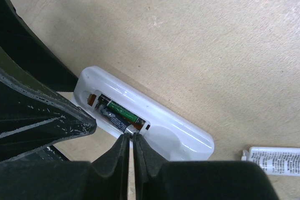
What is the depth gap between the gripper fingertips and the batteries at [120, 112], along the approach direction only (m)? About 0.02 meters, forward only.
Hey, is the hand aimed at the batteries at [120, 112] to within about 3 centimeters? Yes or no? Yes.
